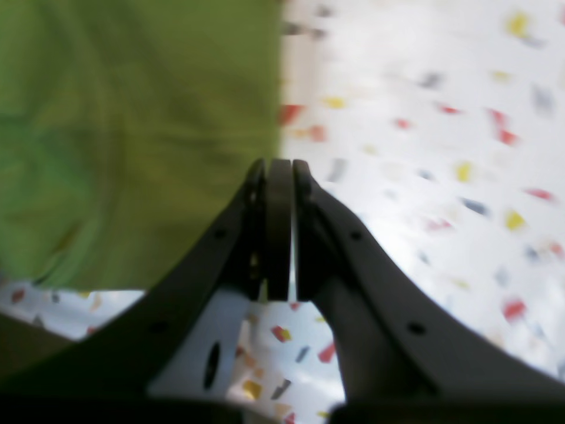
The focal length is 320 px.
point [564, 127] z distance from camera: 6.1 inches.
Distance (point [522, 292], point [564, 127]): 3.5 inches.
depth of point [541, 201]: 6.5 inches.
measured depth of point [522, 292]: 7.0 inches.
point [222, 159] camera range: 7.0 inches.
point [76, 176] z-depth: 7.4 inches.
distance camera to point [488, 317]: 7.2 inches.
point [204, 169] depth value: 7.1 inches.
